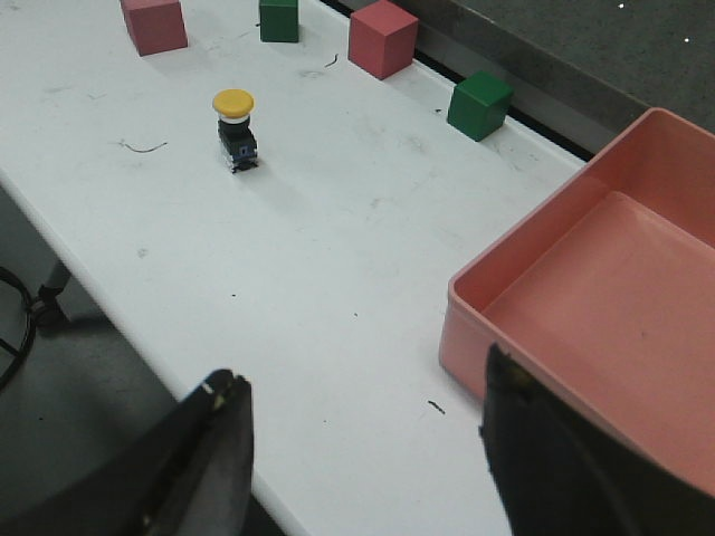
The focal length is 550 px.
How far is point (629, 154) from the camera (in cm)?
53.1
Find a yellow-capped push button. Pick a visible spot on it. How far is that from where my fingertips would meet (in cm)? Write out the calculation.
Where the fingertips would meet: pixel (368, 405), depth ≈ 11.7 cm
Yellow-capped push button: pixel (231, 103), depth ≈ 51.8 cm
Ahead = object depth - fingertip depth = 51.8 - 11.7 = 40.1 cm
Right of the fingertips ≈ -11.8 cm
Down from the fingertips ≈ -17.4 cm
Distance = √(ahead² + right² + down²) = √(40.1² + (-11.8)² + (-17.4)²) = 45.3 cm
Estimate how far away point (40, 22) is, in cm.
70.3
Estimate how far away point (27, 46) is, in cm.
67.2
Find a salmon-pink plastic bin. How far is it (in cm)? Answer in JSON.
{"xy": [594, 290], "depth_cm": 50.2}
